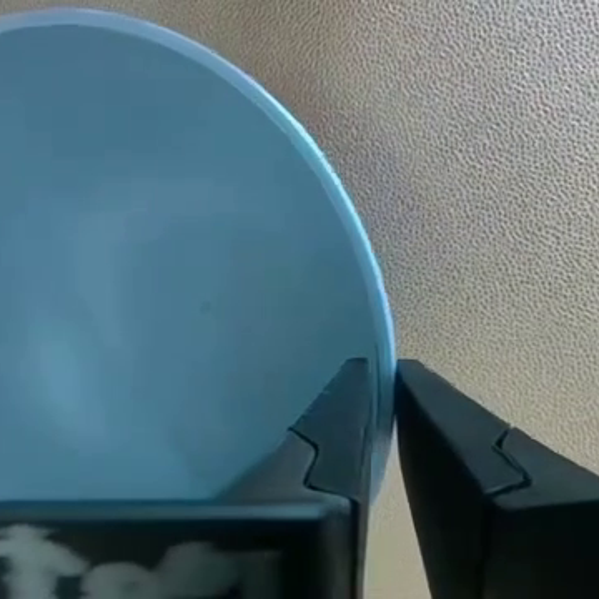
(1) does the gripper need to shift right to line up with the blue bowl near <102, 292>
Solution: no
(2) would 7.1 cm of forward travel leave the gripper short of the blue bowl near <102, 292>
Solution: no
